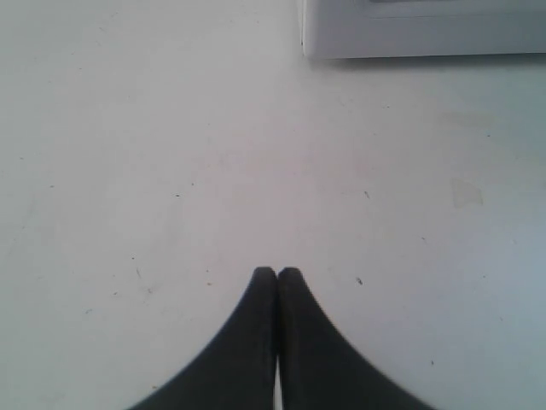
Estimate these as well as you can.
Q: Give me the depth of point 245,45. A rough figure will do.
A: Approximately 489mm.
Q: Along the viewing direction, how far away is point 333,263? A rough figure will do.
A: Approximately 262mm.
Q: What's the distance from my viewpoint to point 99,27? A rough figure will do.
A: Approximately 531mm.
Q: farther from camera: point 106,184 or point 358,125?
A: Point 358,125.
Q: depth check: point 153,133 beyond point 68,207?
A: Yes.
Q: distance from point 106,184 to point 68,207? A rough figure will do.
A: Approximately 31mm.
